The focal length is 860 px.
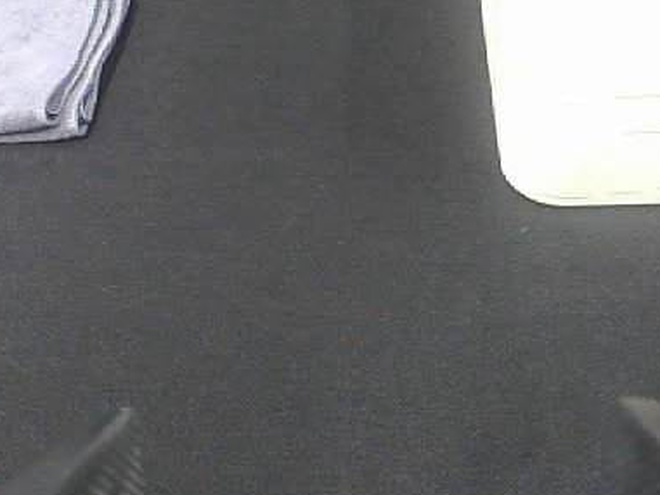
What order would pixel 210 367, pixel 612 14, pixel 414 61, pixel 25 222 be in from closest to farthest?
pixel 612 14, pixel 210 367, pixel 25 222, pixel 414 61

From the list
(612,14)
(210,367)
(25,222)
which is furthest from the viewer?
(25,222)

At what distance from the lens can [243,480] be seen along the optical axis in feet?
1.236

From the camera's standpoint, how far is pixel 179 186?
49.0 cm

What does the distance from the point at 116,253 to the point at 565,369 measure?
236 millimetres

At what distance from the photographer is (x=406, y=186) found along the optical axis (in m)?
0.479

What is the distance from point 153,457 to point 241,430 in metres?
0.040

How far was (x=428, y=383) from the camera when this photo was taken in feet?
1.312

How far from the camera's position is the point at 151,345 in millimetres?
424

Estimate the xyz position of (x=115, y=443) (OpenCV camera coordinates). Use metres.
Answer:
(-0.026, 0.024, 0.107)

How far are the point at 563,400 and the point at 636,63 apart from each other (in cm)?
15.3

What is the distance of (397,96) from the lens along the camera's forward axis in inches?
20.71

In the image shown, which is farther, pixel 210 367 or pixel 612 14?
pixel 210 367

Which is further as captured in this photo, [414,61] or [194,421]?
[414,61]

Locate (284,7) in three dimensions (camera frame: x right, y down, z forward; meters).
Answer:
(-0.030, -0.162, 0.588)

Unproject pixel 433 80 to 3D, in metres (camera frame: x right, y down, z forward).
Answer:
(0.064, -0.103, 0.533)

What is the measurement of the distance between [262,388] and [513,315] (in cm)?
12.6

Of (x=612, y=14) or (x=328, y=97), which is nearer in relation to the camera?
(x=612, y=14)

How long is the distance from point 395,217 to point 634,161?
12.5 cm

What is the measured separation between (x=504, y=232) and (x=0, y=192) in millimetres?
279

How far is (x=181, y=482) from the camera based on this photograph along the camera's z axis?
0.378m

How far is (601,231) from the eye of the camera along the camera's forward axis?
17.72 inches

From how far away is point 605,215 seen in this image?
17.97 inches
